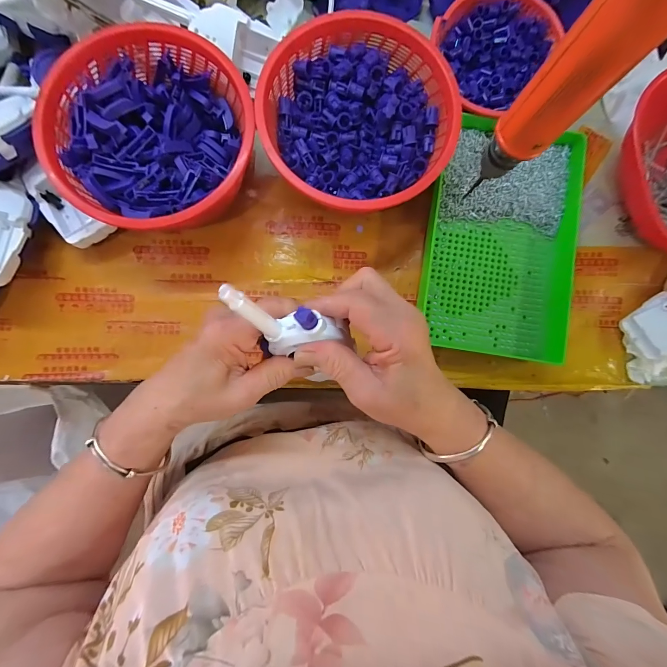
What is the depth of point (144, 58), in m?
0.273
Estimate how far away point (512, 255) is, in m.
0.325
